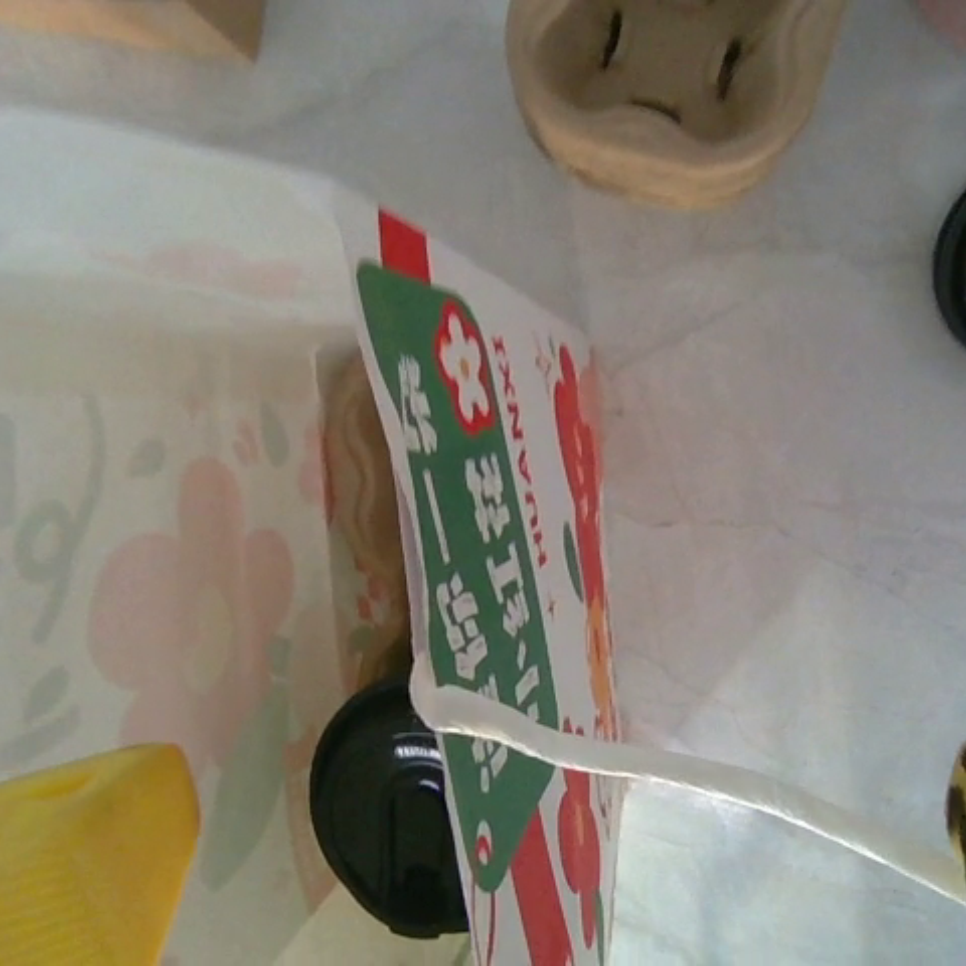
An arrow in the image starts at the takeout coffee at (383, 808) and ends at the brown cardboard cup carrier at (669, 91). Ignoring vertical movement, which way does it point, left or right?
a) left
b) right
b
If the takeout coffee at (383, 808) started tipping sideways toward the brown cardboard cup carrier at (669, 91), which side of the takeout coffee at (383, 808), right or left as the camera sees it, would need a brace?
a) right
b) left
a
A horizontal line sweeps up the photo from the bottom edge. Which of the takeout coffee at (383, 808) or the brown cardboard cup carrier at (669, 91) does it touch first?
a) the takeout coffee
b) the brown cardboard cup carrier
a
